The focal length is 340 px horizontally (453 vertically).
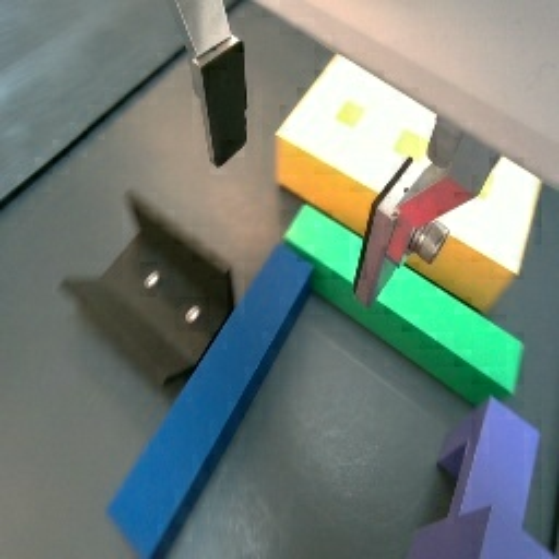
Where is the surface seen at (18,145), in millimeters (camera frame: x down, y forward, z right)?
(-113, 379, -286)

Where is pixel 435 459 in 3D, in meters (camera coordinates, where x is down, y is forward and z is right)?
(0.105, 0.263, 0.126)

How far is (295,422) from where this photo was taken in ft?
0.899

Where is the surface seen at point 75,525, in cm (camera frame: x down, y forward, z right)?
(13.3, 24.2, -14.2)

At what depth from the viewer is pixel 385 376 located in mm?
291

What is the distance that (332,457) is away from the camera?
0.263 m

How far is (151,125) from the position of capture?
428 millimetres

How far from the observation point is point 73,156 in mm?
402

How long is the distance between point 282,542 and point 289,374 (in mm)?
95

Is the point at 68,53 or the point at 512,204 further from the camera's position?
the point at 68,53

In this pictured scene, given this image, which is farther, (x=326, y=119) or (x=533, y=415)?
(x=326, y=119)

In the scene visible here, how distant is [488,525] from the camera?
15.6 centimetres

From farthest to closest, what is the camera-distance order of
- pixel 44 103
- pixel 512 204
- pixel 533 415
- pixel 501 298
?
pixel 44 103 > pixel 501 298 > pixel 512 204 > pixel 533 415

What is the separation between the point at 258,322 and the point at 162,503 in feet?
0.376

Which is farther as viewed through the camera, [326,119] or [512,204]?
[326,119]

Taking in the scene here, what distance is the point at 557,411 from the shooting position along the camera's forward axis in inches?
10.99

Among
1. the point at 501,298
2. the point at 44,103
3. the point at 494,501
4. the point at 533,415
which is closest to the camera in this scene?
the point at 494,501

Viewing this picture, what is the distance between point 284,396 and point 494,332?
17.2cm

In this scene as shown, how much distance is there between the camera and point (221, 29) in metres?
0.140

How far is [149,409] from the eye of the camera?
0.278m

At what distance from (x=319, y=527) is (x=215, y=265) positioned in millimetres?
168

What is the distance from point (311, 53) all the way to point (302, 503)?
1.488 feet

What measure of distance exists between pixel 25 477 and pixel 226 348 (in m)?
0.168
